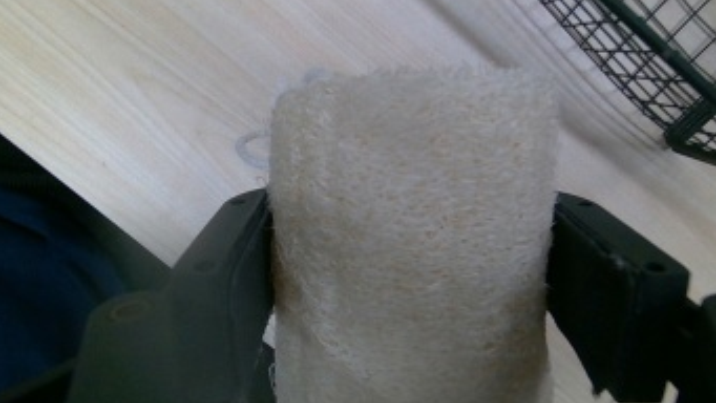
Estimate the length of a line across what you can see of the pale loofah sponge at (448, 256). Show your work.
Physical size ≈ 5.0 cm
Opposite edges: (276, 256), (544, 256)
Size in pixels = 544 - 276 = 268 px
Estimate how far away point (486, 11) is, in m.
0.192
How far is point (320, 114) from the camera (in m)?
0.078
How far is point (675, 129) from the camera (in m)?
0.193
